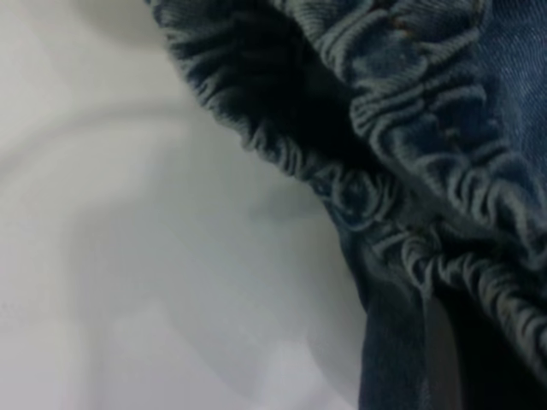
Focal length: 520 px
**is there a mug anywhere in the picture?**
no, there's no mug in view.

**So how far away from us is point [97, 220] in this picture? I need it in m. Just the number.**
0.155

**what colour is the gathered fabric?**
dark blue

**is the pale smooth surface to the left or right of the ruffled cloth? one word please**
left

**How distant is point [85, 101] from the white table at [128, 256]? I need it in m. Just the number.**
0.047

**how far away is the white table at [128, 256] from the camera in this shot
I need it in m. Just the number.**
0.157

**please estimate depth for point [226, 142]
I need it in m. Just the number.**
0.159

